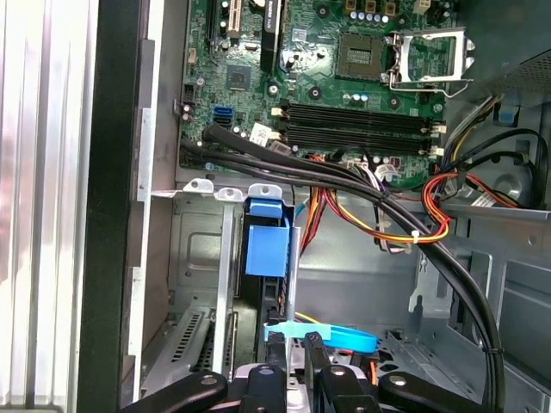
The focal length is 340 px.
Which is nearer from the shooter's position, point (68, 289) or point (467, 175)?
point (467, 175)

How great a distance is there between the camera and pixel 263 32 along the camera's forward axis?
244 mm

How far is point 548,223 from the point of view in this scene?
200 millimetres

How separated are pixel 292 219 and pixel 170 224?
0.167 meters

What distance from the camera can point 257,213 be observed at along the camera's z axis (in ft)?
0.573

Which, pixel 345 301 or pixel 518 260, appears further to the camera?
pixel 345 301

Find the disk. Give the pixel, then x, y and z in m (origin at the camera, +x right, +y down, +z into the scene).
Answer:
[265,245], at (-0.005, 0.018, 0.178)

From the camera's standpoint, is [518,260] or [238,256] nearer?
[238,256]

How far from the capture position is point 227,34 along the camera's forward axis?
30.5cm

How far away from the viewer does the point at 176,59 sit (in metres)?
0.287

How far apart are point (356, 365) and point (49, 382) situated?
0.313 metres

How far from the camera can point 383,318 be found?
0.349m

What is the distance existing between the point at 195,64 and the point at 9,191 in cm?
21.5

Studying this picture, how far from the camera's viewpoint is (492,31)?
0.899ft

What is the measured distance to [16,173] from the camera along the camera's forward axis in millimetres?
319

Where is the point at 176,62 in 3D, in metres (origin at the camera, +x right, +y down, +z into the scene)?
(-0.084, -0.126, 0.287)

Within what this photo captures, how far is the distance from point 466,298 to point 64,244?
347 millimetres

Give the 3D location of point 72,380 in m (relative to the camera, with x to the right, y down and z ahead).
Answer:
(-0.202, 0.169, 0.334)

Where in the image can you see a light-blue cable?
[323, 334]
